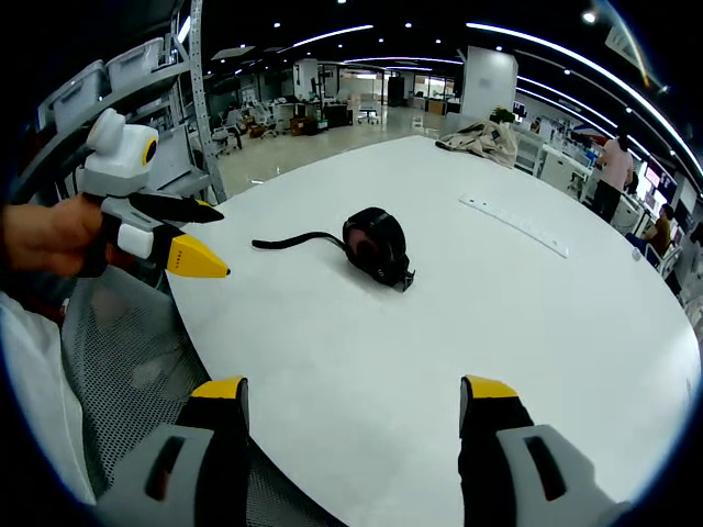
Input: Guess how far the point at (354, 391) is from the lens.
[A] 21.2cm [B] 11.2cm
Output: A
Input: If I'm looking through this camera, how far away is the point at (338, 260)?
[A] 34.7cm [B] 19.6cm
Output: A
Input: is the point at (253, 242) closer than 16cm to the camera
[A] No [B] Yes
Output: A
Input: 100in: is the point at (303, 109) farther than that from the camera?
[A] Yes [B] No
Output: A
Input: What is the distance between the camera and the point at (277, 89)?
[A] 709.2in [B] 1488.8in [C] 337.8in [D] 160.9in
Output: D
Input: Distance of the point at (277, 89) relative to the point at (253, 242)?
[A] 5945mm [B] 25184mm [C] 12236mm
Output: A
